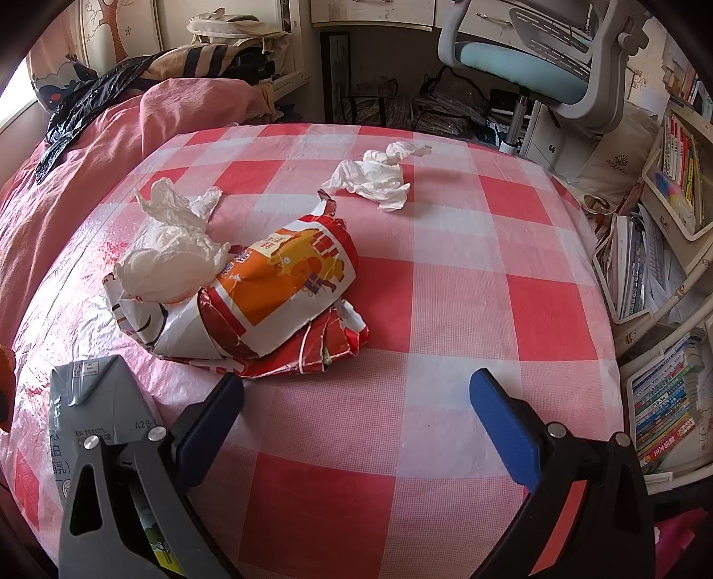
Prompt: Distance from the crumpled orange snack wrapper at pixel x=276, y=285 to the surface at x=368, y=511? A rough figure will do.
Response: 10 centimetres.

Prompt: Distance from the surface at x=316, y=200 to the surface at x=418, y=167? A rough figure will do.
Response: 9 centimetres.

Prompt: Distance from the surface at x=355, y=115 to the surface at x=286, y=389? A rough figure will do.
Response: 125 centimetres.

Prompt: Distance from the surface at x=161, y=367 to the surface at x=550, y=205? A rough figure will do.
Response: 30 centimetres.

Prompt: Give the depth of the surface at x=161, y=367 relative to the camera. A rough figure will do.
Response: 11 centimetres.

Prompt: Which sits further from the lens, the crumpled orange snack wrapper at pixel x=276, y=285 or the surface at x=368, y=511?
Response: The crumpled orange snack wrapper at pixel x=276, y=285.

